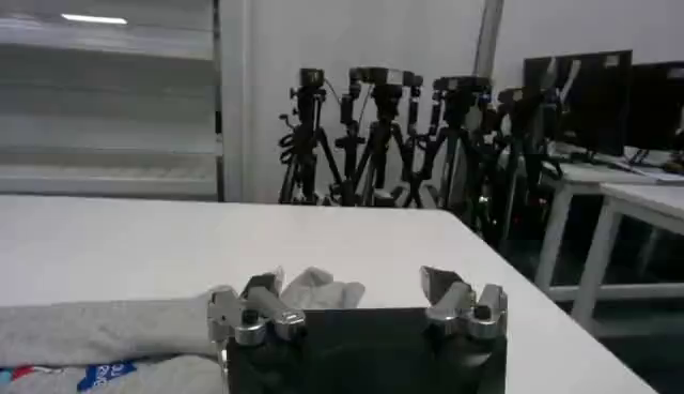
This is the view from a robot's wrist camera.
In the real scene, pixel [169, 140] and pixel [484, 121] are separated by 1.12 metres, point to point.
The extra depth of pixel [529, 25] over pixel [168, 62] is 0.40 metres.
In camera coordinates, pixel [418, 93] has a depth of 1.28 metres.
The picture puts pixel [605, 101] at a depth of 1.23 metres.
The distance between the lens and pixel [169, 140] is 1.31 metres.
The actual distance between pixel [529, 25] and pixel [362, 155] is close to 1.13 metres.
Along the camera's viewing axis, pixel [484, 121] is 1.16 metres out.
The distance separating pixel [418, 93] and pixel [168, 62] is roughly 0.89 metres.
